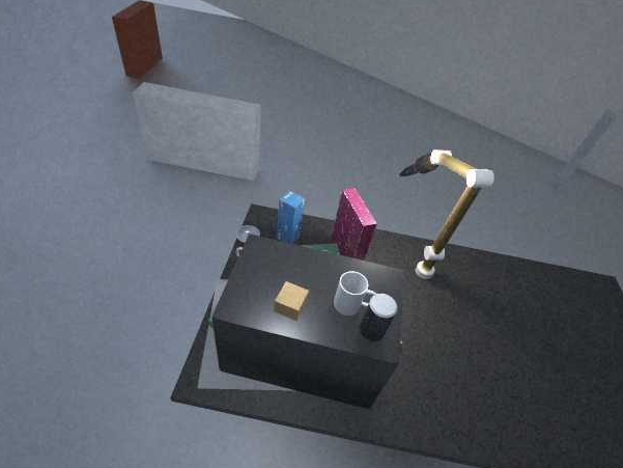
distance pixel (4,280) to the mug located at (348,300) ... 7 feet
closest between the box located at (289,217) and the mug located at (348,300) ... the mug
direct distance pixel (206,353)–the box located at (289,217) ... 2 feet
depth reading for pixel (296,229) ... 5 feet
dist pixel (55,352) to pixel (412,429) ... 5 feet
